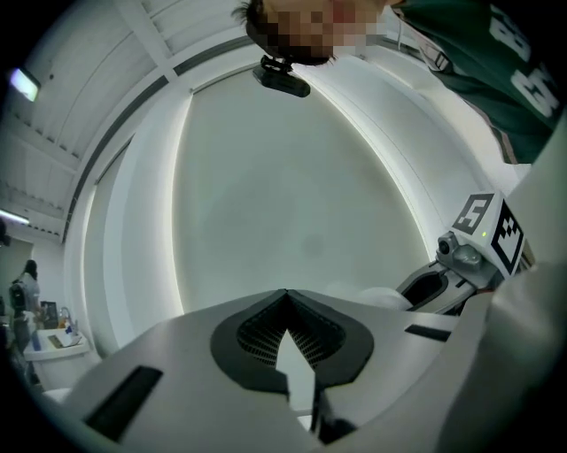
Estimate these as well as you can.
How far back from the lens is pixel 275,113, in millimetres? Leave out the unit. 450
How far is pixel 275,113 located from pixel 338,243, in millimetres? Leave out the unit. 549
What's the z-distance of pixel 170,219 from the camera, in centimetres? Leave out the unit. 40.2
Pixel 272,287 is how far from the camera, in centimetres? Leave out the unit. 30.6
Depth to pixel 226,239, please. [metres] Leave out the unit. 0.350
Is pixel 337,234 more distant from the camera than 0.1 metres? Yes.
